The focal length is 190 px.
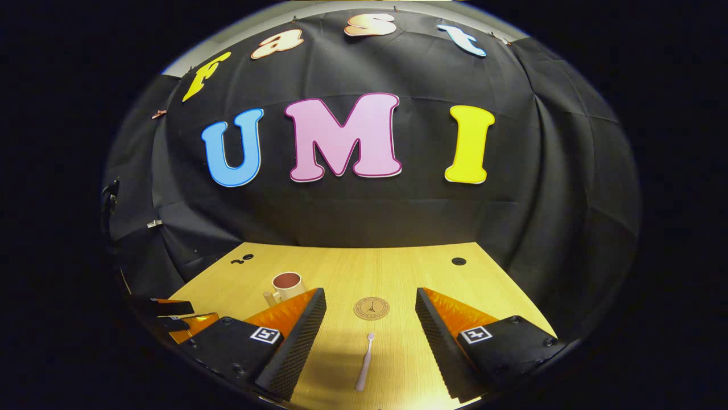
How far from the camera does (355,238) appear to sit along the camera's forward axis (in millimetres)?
683

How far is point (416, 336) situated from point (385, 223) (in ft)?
1.440

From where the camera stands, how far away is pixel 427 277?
0.487 metres

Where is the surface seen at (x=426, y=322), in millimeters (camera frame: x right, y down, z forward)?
(43, 91, 103)

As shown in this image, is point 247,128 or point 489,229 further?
point 489,229

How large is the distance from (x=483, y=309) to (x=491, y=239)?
1.398ft

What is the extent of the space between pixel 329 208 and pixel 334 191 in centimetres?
7.4

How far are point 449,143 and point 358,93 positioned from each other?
33.7cm

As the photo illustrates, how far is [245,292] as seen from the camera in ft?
1.388

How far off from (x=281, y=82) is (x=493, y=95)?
750mm

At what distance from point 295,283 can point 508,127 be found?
901 mm

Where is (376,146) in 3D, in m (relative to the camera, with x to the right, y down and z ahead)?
(0.033, -0.222, 0.526)

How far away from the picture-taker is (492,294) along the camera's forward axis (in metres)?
0.370

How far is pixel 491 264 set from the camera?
50.6 cm

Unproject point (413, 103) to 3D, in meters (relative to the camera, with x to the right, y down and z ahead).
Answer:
(0.149, -0.379, 0.468)

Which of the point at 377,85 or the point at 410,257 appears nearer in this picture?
the point at 377,85

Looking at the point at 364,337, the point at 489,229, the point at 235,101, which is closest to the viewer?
the point at 364,337

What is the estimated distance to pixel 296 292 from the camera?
0.343 meters

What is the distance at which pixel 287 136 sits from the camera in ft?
1.654

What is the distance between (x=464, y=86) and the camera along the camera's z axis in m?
0.419

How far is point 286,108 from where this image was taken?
18.14 inches

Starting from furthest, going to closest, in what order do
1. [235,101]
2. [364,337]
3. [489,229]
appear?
1. [489,229]
2. [235,101]
3. [364,337]
